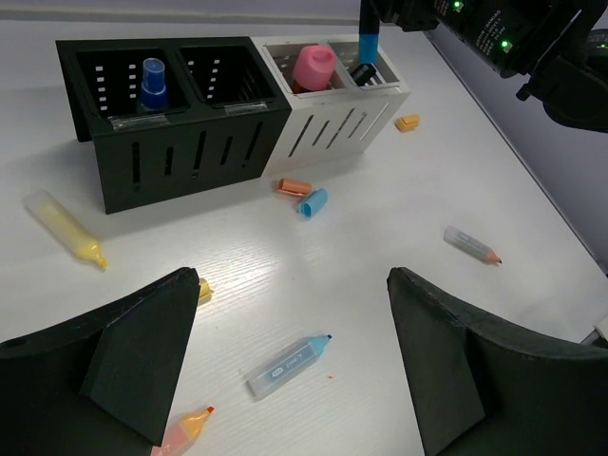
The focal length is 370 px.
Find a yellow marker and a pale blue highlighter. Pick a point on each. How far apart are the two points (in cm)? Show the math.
Yellow marker: pixel (65, 226), depth ≈ 36.3 cm
Pale blue highlighter: pixel (288, 366), depth ≈ 37.5 cm
Offset in the image plane ≈ 26.1 cm
Depth offset = 37.5 - 36.3 = 1.2 cm
Distance = √(offset in the image plane² + depth offset²) = √(26.1² + 1.2²) = 26.1 cm
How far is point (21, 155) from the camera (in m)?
0.39
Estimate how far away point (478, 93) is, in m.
0.82
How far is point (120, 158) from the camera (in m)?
0.32
